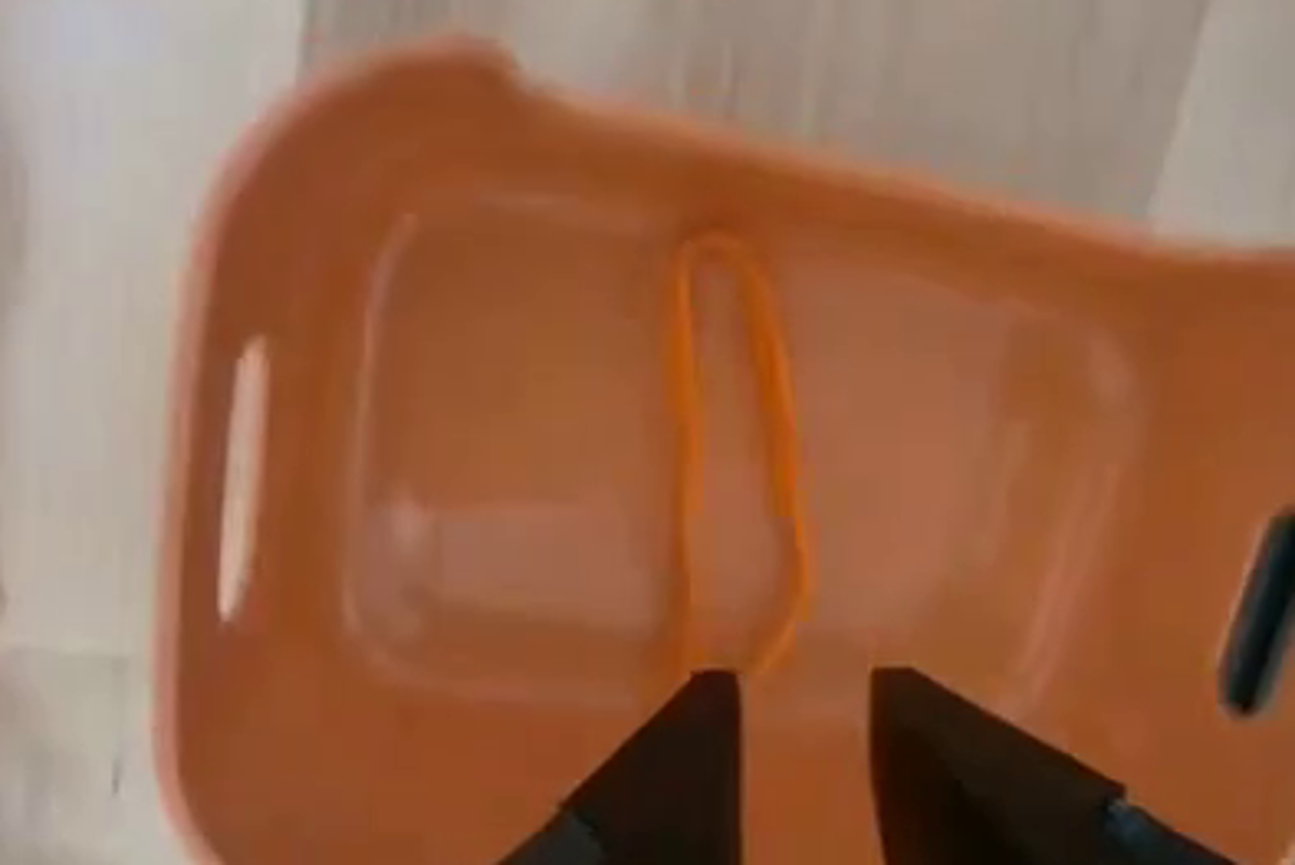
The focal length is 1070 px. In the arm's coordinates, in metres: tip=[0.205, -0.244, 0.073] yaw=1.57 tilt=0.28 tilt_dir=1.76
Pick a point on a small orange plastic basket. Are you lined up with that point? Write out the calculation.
Small orange plastic basket: pixel (731, 402)
Spot straight below the gripper: (640, 530)
Offset right in the image ≈ 0.016 m
Offset up in the image ≈ 0.021 m
Image right, in the arm's axes = (cos(yaw), sin(yaw)) = (cos(1.57), sin(1.57)) = (0.001, 1.000)
Image up, in the arm's axes = (-sin(yaw), cos(yaw)) = (-1.000, 0.001)
Move = offset right · image right + offset up · image up = 0.016 · (0.001, 1.000) + 0.021 · (-1.000, 0.001) = (-0.021, 0.016) m
Target = tip + move = (0.205, -0.244) + (-0.021, 0.016) = (0.184, -0.228) m
Distance to move = √((-0.021)² + 0.016²) = 0.026 m
Lined up (within 0.02 m)? 0.026 ≥ 0.02, so no
